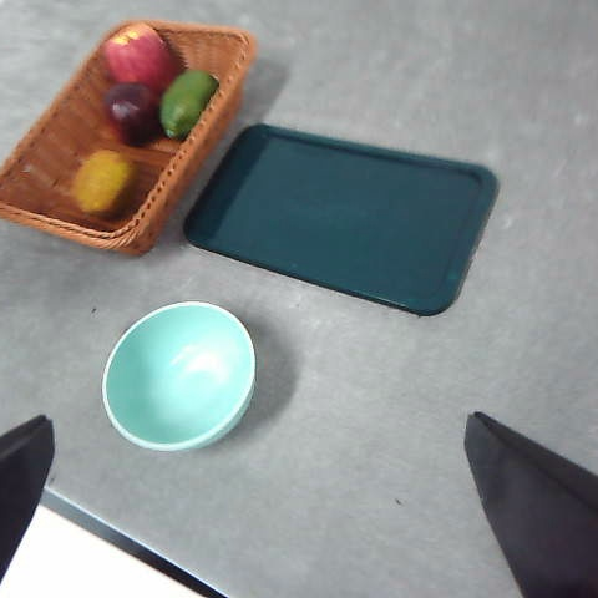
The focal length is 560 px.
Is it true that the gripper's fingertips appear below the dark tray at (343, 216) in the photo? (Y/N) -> Y.
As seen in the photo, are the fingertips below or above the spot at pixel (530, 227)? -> Below.
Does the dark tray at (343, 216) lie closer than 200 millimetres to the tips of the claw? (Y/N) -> N.
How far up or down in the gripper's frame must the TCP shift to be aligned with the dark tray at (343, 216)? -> 48 millimetres down.
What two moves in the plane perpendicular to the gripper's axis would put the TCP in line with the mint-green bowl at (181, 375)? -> 67 millimetres to the left, 164 millimetres down.
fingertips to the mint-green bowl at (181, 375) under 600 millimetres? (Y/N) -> Y.
